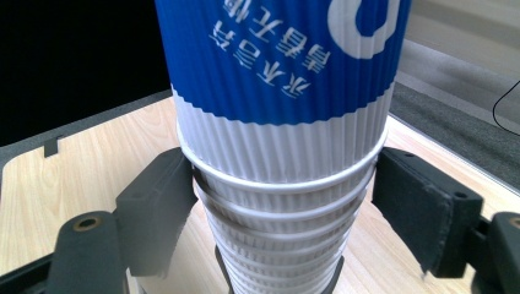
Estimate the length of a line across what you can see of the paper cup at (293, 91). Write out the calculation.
Real span ≈ 5.1 cm
Edges: (174, 91), (391, 91)
Apparent span = 391 − 174 = 217 px
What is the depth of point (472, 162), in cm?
116.4
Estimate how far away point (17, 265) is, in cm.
32.5
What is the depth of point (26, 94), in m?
1.001
